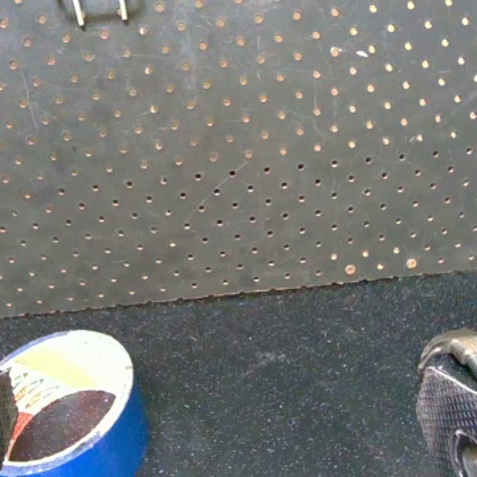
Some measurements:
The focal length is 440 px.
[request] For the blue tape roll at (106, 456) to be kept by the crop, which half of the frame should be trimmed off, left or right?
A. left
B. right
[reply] B
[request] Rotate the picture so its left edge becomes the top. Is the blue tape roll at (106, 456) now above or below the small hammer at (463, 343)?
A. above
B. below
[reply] A
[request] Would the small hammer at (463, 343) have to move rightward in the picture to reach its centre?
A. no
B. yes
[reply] A
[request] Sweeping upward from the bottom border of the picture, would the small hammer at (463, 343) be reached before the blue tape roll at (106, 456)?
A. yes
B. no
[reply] B
